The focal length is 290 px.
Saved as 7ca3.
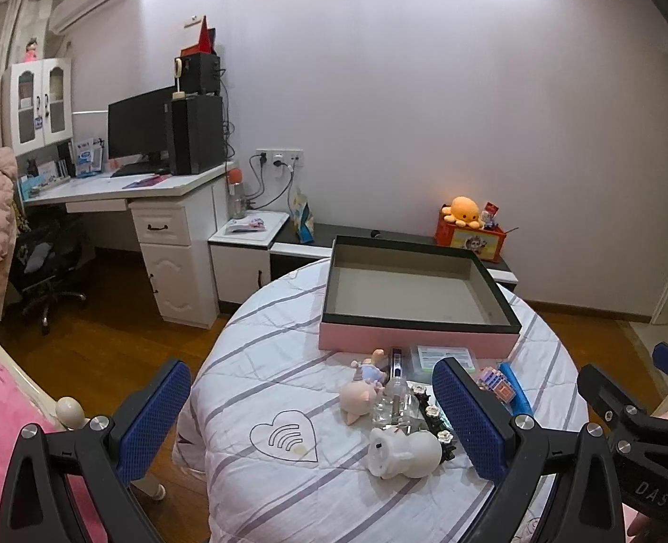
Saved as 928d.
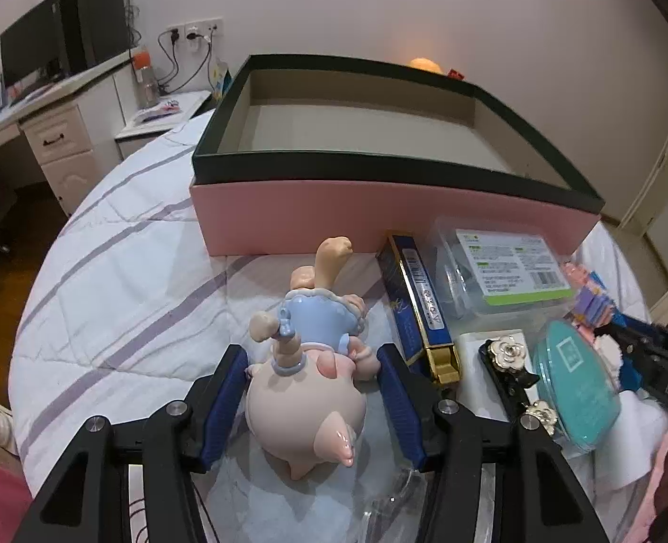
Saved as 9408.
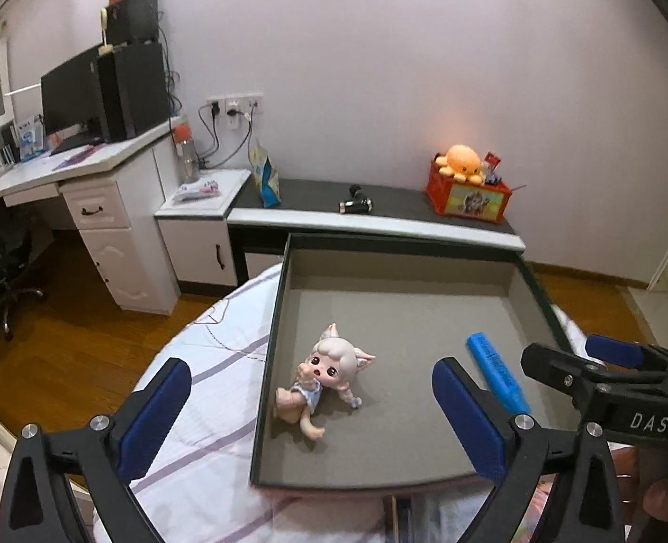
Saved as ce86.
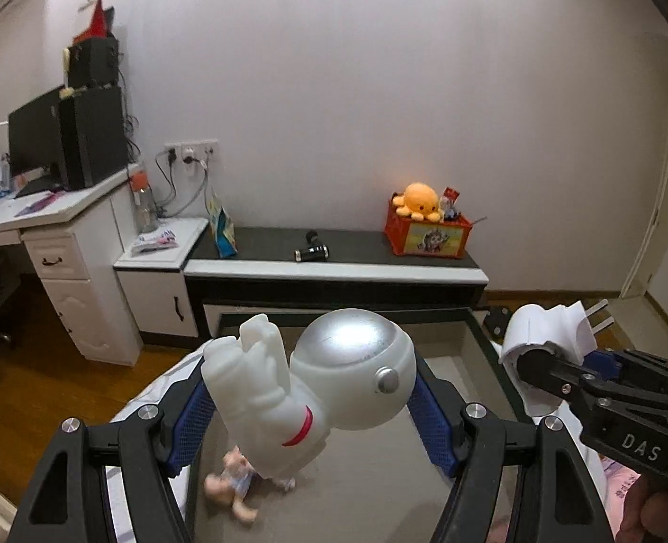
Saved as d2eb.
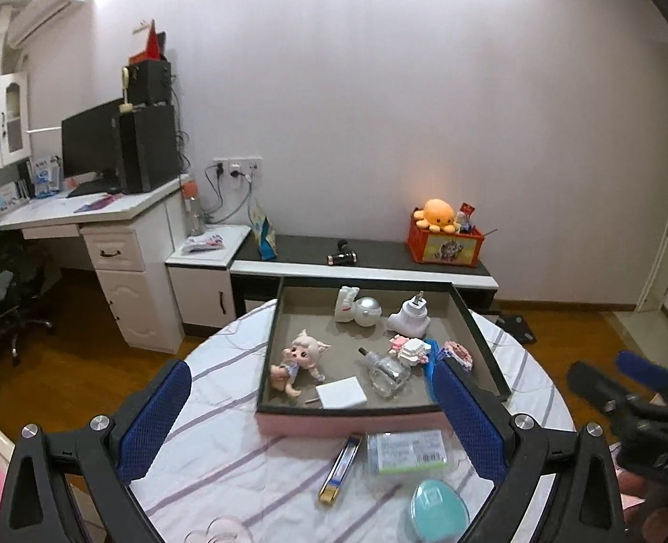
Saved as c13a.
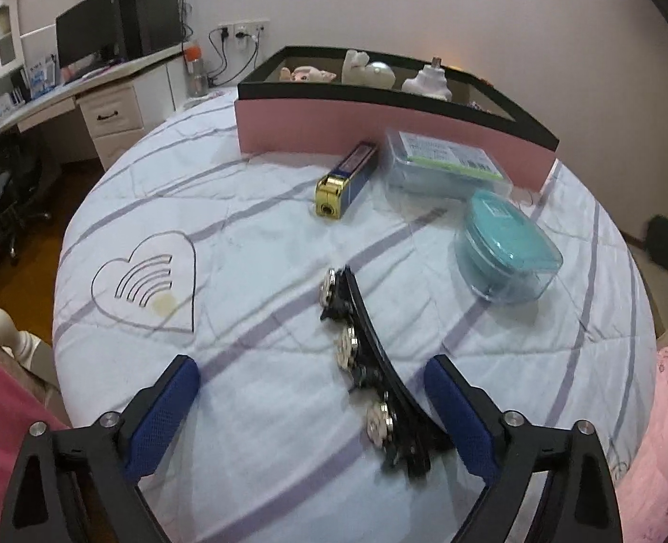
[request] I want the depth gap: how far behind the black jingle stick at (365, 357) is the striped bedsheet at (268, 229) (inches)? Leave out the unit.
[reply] 1.8
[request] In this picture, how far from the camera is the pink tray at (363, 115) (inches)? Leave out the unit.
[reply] 7.5
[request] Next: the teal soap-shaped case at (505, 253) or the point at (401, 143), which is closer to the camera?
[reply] teal soap-shaped case at (505, 253)
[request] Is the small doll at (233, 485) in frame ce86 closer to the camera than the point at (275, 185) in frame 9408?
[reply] yep
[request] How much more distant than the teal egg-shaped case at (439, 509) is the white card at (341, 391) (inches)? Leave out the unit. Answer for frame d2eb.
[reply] 4.8
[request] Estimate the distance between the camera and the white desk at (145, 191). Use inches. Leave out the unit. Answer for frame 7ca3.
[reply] 38.7
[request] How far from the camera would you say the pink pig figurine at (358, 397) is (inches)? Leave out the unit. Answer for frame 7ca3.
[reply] 10.8
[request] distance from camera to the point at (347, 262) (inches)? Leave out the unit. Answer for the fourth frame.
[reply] 41.9
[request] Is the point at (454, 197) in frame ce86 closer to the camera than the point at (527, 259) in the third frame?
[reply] yep
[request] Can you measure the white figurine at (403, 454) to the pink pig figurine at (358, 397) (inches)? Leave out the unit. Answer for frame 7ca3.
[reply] 3.2
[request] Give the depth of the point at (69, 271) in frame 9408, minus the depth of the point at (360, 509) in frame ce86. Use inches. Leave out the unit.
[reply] 42.3
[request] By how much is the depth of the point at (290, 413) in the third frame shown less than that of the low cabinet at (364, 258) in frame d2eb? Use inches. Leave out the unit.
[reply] 43.1
